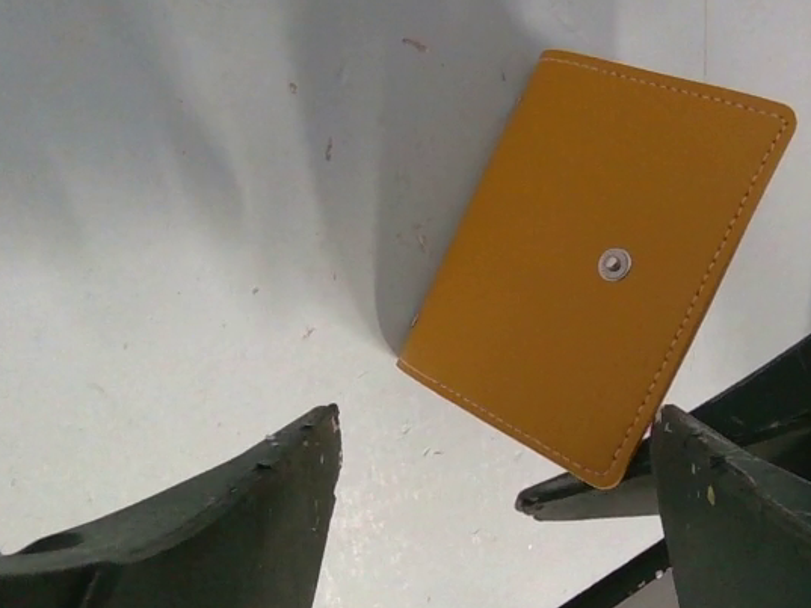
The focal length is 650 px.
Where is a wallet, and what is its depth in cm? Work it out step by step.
Pixel: (636, 153)
Opposite edges: (504, 431), (674, 77)
Apparent size = sqrt((674 - 504)**2 + (431 - 77)**2) = 393 px
Real size ~ 10.4 cm
Distance = focal length * real size / apparent size = 650 * 10.4 / 393 = 17.2 cm
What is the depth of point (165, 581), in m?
0.072
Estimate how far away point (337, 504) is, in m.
0.211
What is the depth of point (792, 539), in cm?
7.8
